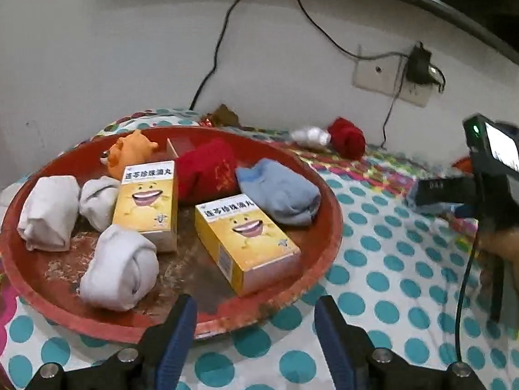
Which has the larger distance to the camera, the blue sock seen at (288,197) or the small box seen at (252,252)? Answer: The blue sock
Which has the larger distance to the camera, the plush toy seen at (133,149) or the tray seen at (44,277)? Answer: The plush toy
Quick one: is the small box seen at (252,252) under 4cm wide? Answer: No
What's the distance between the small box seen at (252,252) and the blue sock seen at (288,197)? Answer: 8.7cm
